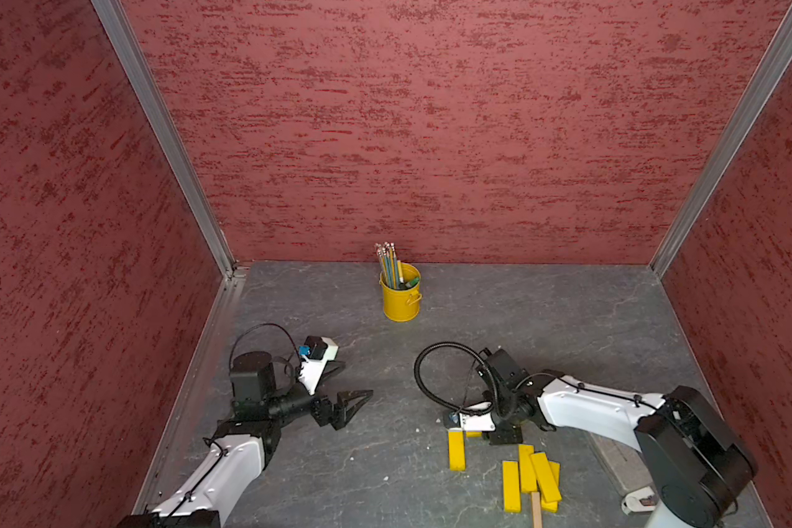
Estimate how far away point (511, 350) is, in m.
1.06
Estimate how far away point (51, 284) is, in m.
0.68
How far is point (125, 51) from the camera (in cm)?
82.5
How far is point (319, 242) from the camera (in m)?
1.22
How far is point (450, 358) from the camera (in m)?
1.05
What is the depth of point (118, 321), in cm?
83.1
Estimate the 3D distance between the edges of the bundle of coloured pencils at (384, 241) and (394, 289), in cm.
11.4
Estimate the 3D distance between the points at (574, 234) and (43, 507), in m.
1.20
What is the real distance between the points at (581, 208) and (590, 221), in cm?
5.4
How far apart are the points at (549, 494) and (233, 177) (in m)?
0.97
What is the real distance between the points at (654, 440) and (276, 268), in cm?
102.3
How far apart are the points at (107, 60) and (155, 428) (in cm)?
70.8
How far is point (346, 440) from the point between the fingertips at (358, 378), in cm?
16.9
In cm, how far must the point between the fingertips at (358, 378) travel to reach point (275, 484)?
26.9
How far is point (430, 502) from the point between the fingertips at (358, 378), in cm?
27.1
